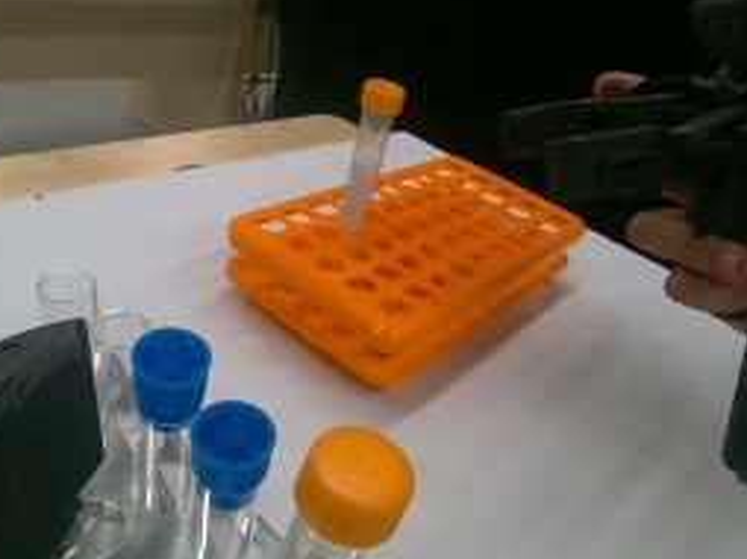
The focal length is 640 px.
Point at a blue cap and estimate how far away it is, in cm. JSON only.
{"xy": [233, 428], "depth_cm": 12.7}
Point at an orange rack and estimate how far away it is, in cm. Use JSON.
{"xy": [383, 292], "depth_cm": 32.3}
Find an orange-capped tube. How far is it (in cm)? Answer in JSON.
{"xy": [354, 481], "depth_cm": 11.4}
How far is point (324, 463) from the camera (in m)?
0.12
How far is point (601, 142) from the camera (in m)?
0.24
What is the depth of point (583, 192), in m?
0.25
